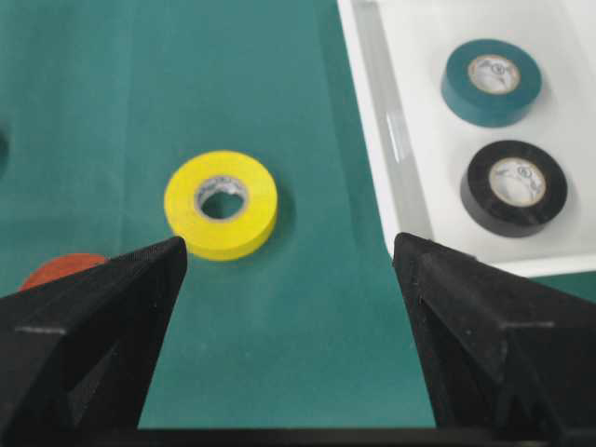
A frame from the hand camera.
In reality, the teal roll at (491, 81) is 0.07m wide.
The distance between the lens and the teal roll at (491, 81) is 0.44m.
